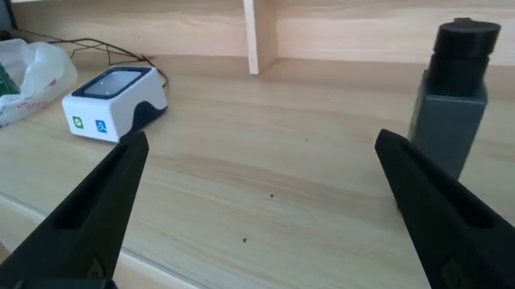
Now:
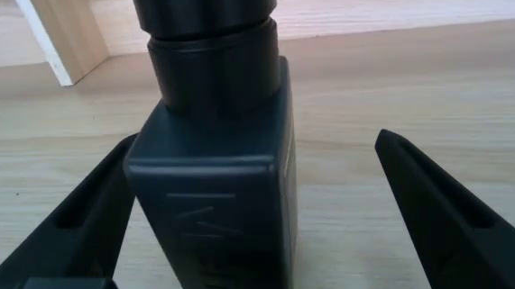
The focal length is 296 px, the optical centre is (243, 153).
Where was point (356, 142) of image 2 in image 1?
[485, 139]
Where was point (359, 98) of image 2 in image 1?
[491, 113]
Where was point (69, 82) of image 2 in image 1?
[257, 72]
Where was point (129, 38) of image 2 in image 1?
[296, 46]
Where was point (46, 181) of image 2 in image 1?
[270, 126]
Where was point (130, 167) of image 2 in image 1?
[424, 98]
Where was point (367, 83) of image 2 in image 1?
[499, 105]
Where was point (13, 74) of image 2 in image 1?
[209, 61]
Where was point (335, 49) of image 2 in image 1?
hidden
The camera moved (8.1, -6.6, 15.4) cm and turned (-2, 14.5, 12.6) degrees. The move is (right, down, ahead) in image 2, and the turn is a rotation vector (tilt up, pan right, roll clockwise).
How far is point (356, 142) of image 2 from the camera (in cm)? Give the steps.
Same point in image 1: (485, 139)
Lens distortion: small
With the camera's turn undone = (485, 139) rotated by (2, -14.5, -12.6) degrees = (373, 94)
Disparity in y = 94 - 142 = -48 px
Pixels from centre = 94 - 153 = -59 px
Depth = (focal length · move down - pixels from centre · move ahead) / disparity = (296 · (-6.6) - (-59) · 15.4) / (-48) = (-1953.6 - (-908.6)) / (-48) = -1045 / (-48) = 21.8 cm
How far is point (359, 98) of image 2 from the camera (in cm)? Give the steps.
Same point in image 1: (491, 113)
Lens distortion: small
With the camera's turn undone = (491, 113) rotated by (2, -14.5, -12.6) degrees = (373, 71)
Disparity in y = 71 - 98 = -27 px
Pixels from centre = 71 - 153 = -82 px
Depth = (focal length · move down - pixels from centre · move ahead) / disparity = (296 · (-6.6) - (-82) · 15.4) / (-27) = (-1953.6 - (-1262.8)) / (-27) = -690.8 / (-27) = 25.6 cm
